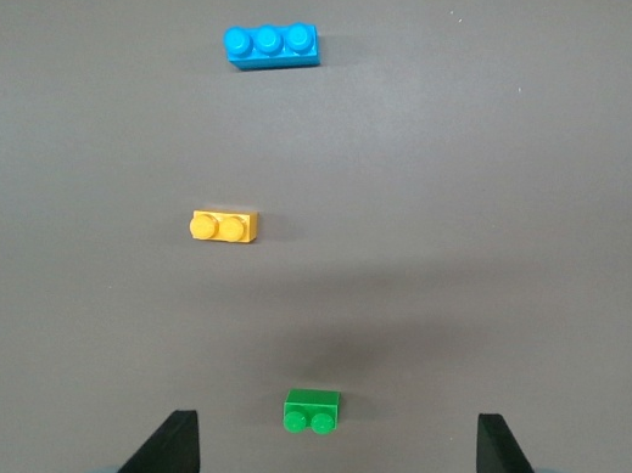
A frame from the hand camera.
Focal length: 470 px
**Estimate depth: the yellow block.**
516 mm

**Looking at the gripper, is the yellow block off to its left or its right?**
left

**Up or down from the gripper's aim in the wrist cam: how far to the yellow block?**
51 mm up

